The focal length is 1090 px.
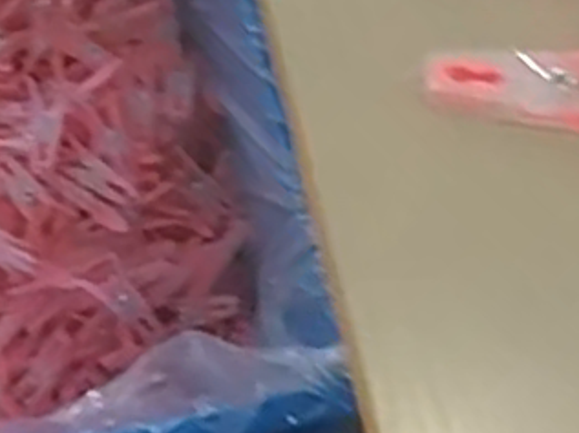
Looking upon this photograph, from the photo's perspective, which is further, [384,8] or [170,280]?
[170,280]

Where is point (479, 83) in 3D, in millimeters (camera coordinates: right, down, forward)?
(61, -43, 348)

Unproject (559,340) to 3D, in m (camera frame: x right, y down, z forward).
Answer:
(0.083, 0.038, 0.334)

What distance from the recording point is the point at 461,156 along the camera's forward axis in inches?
13.70

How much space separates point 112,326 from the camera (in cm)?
83.0

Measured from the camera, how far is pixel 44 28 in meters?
0.882

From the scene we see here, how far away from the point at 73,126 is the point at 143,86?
6.3 centimetres

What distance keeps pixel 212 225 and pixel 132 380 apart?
0.516 feet

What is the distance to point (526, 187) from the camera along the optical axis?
34.8 cm

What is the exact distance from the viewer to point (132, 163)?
85.8cm

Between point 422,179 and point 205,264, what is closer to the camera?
point 422,179

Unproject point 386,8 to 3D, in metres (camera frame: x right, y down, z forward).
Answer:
(0.032, -0.070, 0.360)

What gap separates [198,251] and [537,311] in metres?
0.547

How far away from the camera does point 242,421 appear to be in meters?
0.636

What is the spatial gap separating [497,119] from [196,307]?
0.536 metres

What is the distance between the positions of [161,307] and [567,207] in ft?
1.793

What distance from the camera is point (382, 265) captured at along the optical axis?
0.337m

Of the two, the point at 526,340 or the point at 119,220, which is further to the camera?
the point at 119,220

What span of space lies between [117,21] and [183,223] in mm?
182

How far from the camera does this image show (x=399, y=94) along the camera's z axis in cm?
35.1

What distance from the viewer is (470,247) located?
34.2 centimetres
